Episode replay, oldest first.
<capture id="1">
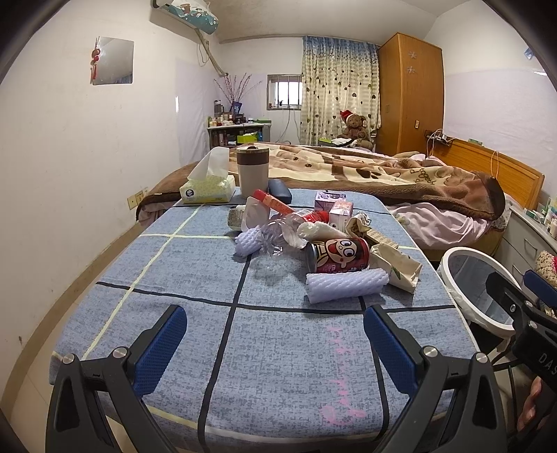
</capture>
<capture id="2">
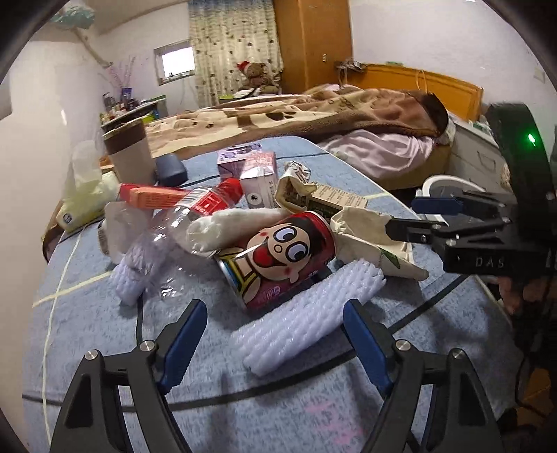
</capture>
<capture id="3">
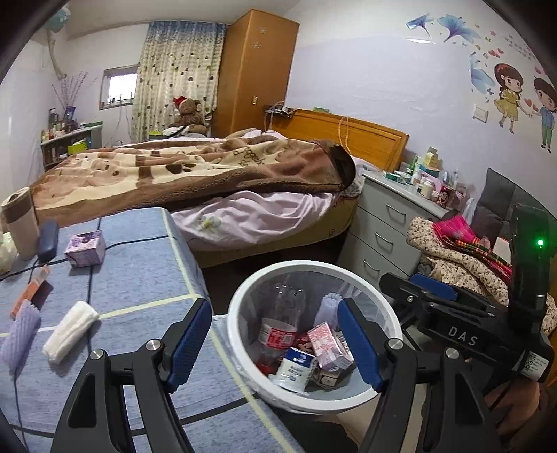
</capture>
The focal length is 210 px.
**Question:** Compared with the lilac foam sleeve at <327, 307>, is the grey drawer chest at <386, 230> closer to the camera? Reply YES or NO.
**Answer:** NO

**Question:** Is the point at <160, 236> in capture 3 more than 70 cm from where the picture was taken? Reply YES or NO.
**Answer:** NO

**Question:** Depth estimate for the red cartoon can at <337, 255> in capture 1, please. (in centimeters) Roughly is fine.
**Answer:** 27

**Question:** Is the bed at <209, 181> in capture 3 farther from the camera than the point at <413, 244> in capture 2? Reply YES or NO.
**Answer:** YES

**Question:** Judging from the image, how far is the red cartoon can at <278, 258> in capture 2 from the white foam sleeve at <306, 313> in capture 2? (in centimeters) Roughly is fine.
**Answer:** 4

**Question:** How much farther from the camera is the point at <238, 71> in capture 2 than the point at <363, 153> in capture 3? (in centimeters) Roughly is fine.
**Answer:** 71

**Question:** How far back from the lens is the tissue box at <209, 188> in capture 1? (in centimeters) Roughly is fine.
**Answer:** 51

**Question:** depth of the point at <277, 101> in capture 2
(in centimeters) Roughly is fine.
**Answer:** 114

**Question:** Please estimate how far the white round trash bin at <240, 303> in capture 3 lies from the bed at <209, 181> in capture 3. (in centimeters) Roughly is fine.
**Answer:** 46

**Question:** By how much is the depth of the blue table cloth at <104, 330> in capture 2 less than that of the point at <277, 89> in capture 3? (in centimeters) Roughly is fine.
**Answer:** 161

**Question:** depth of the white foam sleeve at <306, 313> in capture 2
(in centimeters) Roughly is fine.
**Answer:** 12

